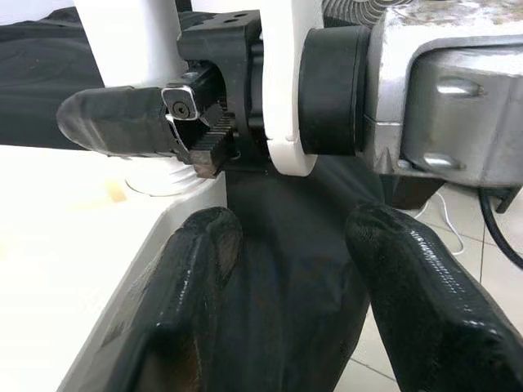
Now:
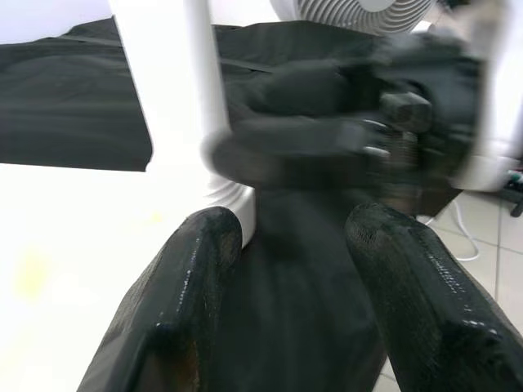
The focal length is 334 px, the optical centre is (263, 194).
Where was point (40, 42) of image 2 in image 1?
[18, 25]
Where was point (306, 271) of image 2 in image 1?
[274, 257]
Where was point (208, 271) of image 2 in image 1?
on the gripper
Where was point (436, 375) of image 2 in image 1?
on the gripper
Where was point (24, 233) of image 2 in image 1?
out of view
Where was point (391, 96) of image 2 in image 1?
moved
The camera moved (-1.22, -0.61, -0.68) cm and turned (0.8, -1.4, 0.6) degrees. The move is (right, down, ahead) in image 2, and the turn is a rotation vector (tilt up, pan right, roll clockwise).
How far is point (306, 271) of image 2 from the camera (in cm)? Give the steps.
In image 1: (274, 257)
Lens distortion: small
Corrected for the turn = (274, 257) rotated by (-0.8, 1.4, -0.6) degrees = (283, 262)
Shift in x = 283 − 306 = -23 px
Pixels from centre = 283 − 263 = 20 px
Depth = (focal length × move right − pixels from centre × move ahead) ÷ shift = (334 × (-1.22) − 20 × (-0.68)) ÷ (-23) = (-407.48 − (-13.6)) ÷ (-23) = -393.88 ÷ (-23) = 17.1 cm
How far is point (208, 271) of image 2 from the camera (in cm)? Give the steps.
In image 1: it moves with the camera, so can't triangulate
Depth by eye ≈ 7.0 cm
